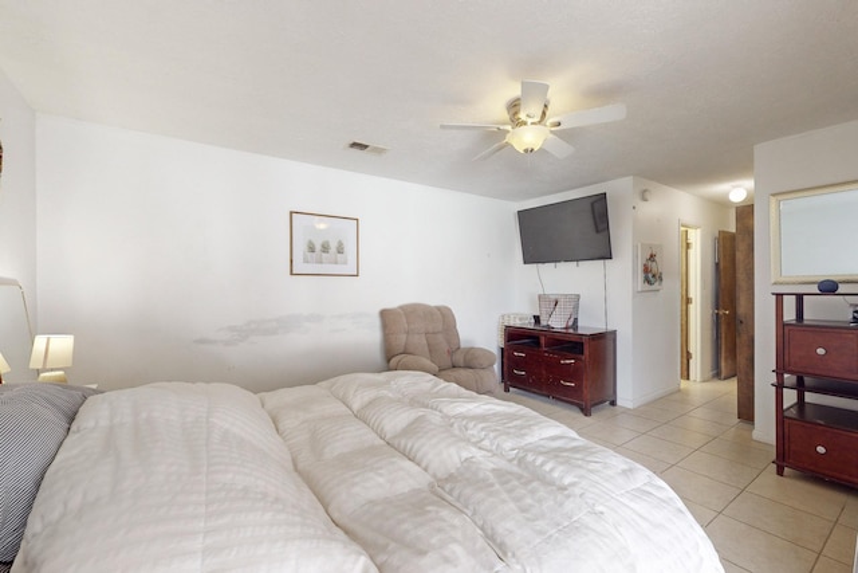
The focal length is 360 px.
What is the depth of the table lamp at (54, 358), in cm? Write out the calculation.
Endpoints: (51, 334), (51, 382)
True size ≈ 24.5 cm
Size in pixels = 382 - 334 = 48 px
Distance from the camera = focal length × true size / size in pixels = 360 × 24.5 / 48 = 183.8 cm
